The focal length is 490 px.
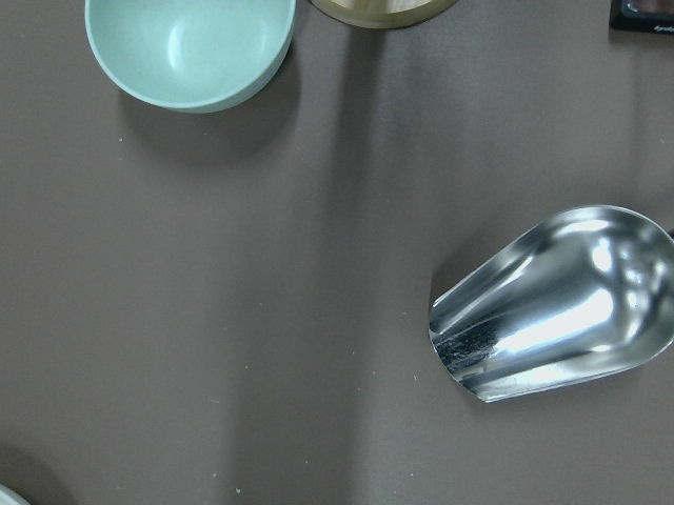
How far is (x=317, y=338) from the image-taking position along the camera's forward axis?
33.3 cm

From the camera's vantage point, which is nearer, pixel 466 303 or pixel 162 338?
pixel 466 303

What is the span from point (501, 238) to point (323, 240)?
120mm

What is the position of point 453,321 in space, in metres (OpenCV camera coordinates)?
(0.075, 0.046, 0.318)

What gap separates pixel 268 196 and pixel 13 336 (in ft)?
0.701

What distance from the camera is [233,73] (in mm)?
346

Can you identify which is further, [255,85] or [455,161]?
[455,161]

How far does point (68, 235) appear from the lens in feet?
1.169

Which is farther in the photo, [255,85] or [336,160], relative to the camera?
[336,160]

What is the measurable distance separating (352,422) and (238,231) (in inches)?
6.00

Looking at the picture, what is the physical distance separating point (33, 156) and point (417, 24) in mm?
298

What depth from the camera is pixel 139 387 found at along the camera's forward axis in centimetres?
34.3

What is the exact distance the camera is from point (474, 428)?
31.9cm

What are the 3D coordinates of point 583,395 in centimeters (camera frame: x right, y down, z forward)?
(15.9, 9.3, 31.4)

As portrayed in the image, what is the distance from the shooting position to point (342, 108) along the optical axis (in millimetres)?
343

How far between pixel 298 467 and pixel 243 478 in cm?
3.9

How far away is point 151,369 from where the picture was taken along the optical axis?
0.343m

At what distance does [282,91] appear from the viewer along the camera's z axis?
0.348 metres

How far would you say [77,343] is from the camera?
350mm

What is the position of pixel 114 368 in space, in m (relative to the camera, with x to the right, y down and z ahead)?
(-0.159, 0.084, 0.346)
